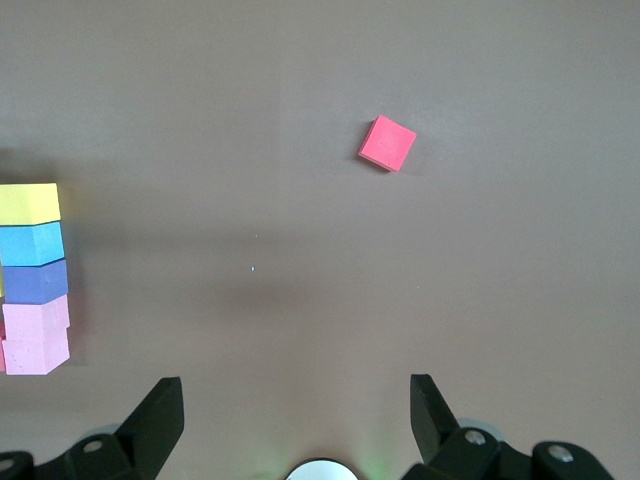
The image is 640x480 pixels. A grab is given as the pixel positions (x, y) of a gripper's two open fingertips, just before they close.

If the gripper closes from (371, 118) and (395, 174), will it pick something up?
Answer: Yes

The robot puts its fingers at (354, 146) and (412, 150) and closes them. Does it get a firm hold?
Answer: Yes

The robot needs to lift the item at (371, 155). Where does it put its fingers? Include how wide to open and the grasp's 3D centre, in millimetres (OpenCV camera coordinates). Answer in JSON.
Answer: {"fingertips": [[360, 132], [409, 158]], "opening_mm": 83, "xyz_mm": [94, -144, 582]}

